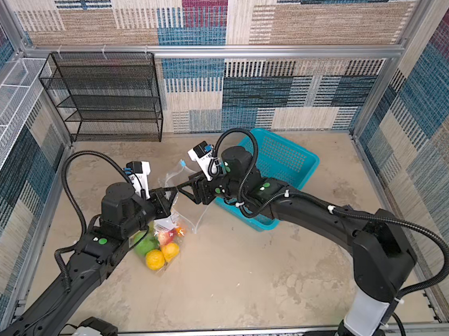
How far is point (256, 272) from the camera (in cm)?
87.7
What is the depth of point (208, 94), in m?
1.122
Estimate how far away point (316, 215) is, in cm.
54.5
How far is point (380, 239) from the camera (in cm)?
53.1
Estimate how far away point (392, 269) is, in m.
0.481
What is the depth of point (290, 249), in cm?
92.6
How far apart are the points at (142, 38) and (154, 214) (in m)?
0.575
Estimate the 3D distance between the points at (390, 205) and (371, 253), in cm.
72.6
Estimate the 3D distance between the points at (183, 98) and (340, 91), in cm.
58.6
